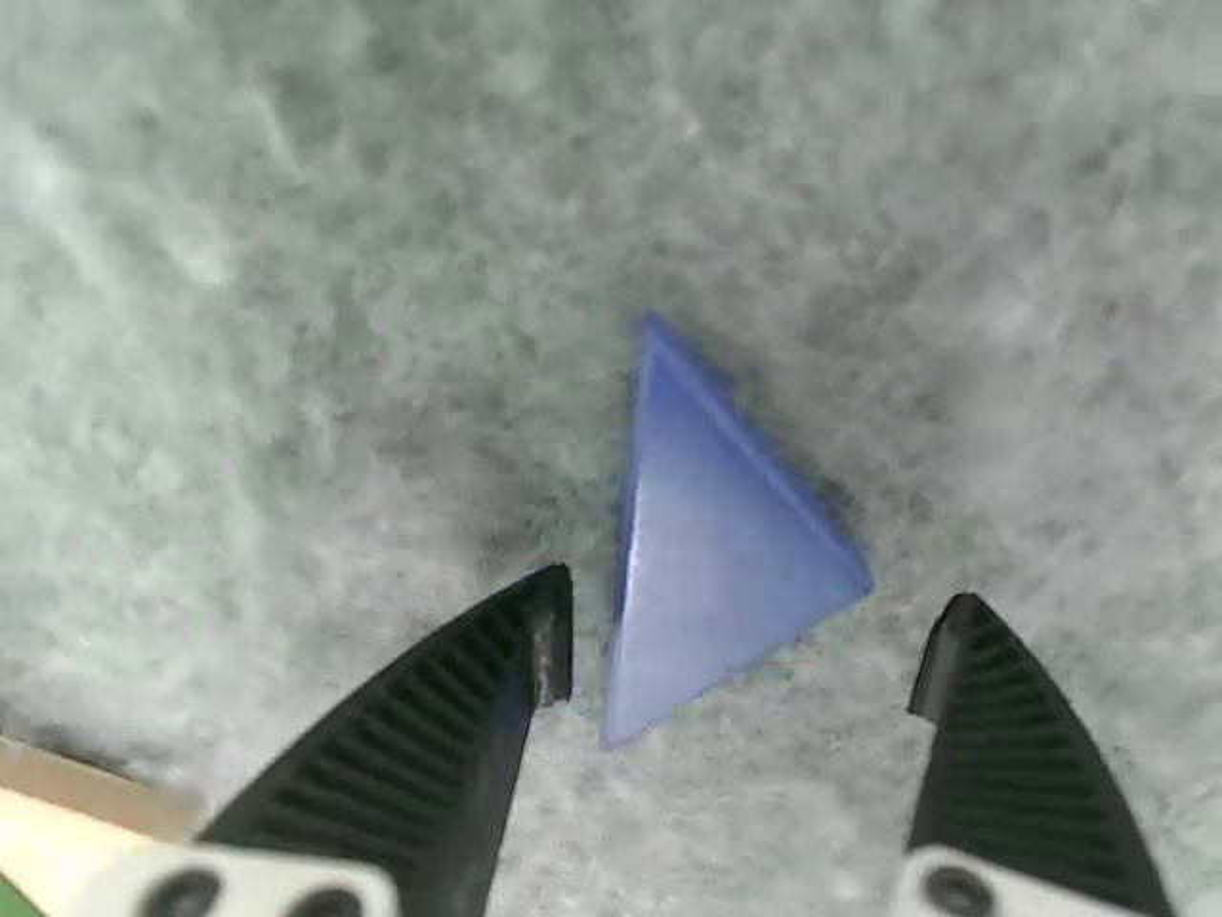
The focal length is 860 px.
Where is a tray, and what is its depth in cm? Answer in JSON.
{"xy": [67, 791], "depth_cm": 14.3}
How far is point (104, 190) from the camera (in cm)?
10.0
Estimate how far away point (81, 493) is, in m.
0.121
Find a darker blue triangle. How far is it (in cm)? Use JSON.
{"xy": [716, 545], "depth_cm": 11.5}
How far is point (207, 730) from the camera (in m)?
0.142
